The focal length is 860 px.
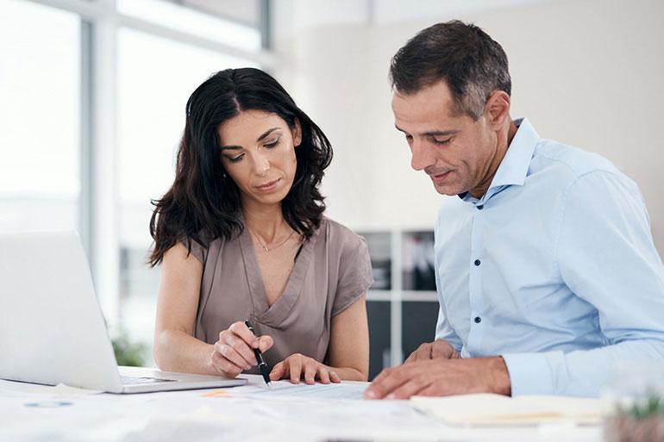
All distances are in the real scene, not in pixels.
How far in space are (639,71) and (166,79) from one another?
3.09m

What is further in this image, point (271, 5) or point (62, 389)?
point (271, 5)

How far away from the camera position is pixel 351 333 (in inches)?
93.9

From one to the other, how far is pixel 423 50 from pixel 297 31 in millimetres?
4859

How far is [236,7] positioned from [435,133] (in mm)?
4940

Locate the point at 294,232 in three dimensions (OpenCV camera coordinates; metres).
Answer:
(-0.11, 0.03, 2.45)

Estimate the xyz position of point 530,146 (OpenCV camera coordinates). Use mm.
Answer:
(442, -165, 1920)

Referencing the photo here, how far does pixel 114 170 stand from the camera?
5293 millimetres

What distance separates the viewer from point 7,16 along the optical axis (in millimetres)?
4754

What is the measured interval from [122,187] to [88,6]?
1126 millimetres

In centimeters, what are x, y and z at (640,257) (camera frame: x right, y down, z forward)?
(58, 7, 163)

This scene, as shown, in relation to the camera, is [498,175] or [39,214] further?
[39,214]

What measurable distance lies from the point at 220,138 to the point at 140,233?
342 cm

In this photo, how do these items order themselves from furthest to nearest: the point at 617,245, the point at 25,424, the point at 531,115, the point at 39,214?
the point at 531,115
the point at 39,214
the point at 617,245
the point at 25,424

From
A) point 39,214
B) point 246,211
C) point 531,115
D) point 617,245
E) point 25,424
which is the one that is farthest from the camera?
point 531,115

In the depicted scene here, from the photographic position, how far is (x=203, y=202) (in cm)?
236

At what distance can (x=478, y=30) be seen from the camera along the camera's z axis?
188cm

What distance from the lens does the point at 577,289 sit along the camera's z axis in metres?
1.71

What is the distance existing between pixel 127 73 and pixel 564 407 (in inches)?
186

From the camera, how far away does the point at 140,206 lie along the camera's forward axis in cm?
561

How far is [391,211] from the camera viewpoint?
21.2ft

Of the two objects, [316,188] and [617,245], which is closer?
[617,245]

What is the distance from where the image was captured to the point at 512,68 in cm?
599
